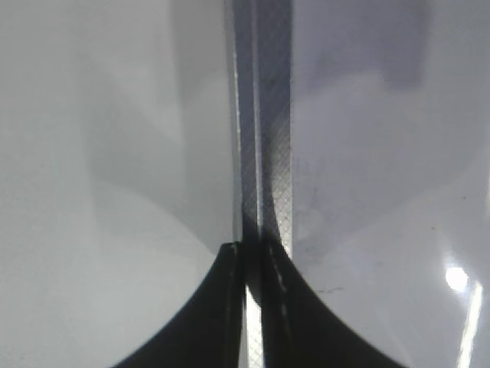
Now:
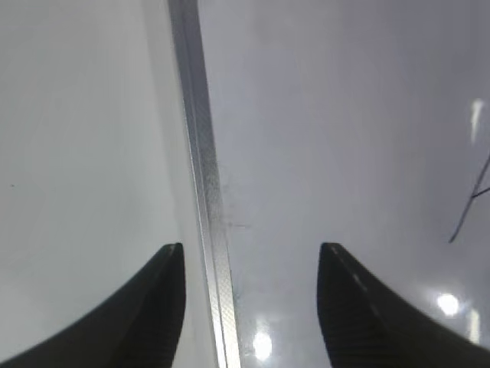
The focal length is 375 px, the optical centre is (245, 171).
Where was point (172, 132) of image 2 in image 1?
[205, 89]
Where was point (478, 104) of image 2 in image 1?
out of view
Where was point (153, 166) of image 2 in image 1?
[159, 160]
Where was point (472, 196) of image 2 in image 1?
out of view
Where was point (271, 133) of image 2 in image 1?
[406, 107]
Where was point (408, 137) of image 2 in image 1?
out of view
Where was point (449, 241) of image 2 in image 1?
out of view
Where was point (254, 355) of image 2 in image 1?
out of view
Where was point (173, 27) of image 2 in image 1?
out of view
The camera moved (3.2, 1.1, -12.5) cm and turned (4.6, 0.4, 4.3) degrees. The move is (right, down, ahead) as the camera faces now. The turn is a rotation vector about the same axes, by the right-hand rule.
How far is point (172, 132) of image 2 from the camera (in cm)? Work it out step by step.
Match in image 1: (205, 89)
Lens distortion: small
With the camera's turn undone = (205, 89) rotated by (-4.6, -0.4, -4.3) degrees = (198, 123)
Parallax in x = 198 - 172 = 26 px
Pixels from centre = 198 - 245 = -47 px
Depth = (focal length * move right - pixels from centre * move ahead) / parallax = (375 * 3.2 - (-47) * (-12.5)) / 26 = (1200 - 587.5) / 26 = 612.5 / 26 = 23.6 cm
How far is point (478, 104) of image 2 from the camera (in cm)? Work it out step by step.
Match in image 1: out of view, so can't triangulate
Depth by eye: about 26.9 cm
